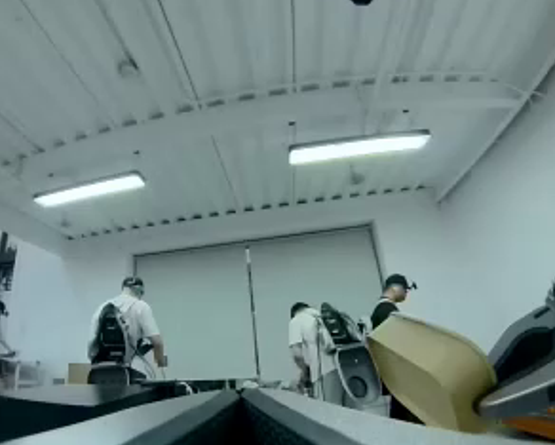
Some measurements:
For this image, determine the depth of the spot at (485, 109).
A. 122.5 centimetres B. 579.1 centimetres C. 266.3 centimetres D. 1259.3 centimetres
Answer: C. 266.3 centimetres
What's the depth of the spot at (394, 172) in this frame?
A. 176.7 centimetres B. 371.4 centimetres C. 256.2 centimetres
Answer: B. 371.4 centimetres
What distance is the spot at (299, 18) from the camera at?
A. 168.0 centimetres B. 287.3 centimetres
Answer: A. 168.0 centimetres
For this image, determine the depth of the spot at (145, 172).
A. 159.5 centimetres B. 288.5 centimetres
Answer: B. 288.5 centimetres
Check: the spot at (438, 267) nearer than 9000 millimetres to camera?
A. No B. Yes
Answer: B. Yes
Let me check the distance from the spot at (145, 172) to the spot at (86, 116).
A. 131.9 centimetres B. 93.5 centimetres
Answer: B. 93.5 centimetres
